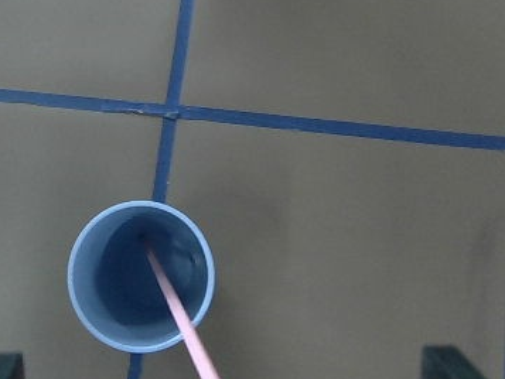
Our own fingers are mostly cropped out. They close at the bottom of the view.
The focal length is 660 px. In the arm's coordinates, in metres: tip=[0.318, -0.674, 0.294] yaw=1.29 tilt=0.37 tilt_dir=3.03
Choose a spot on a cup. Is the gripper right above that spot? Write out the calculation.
Cup: pixel (118, 300)
Where the gripper would land: (221, 321)
Error right in the picture ≈ -0.066 m
Error up in the picture ≈ 0.016 m
Picture right, in the arm's axes = (cos(yaw), sin(yaw)) = (cos(1.29), sin(1.29)) = (0.277, 0.961)
Picture up, in the arm's axes = (-sin(yaw), cos(yaw)) = (-0.961, 0.277)
Move = error right × picture right + error up × picture up = -0.066 × (0.277, 0.961) + 0.016 × (-0.961, 0.277) = (-0.034, -0.059) m
Goal = tip + move = (0.318, -0.674) + (-0.034, -0.059) = (0.284, -0.733) m
Distance to move = √((-0.034)² + (-0.059)²) = 0.068 m
Lined up (within 0.02 m)? 0.068 ≥ 0.02, so no
